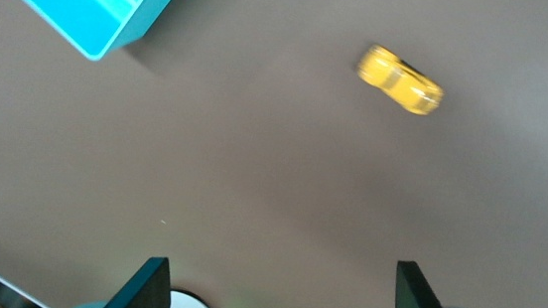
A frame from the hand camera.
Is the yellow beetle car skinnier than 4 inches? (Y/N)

Y

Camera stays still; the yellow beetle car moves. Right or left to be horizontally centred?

left

